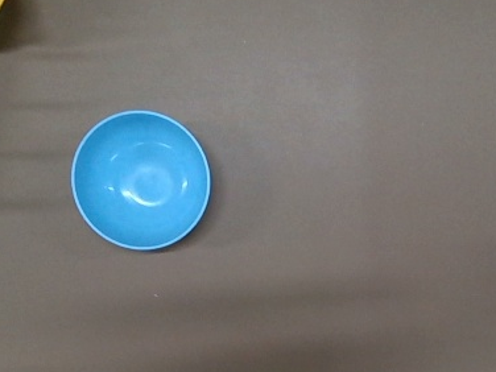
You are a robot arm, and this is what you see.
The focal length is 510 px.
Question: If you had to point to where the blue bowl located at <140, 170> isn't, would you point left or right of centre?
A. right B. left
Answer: A

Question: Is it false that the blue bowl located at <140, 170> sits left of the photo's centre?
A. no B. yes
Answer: A

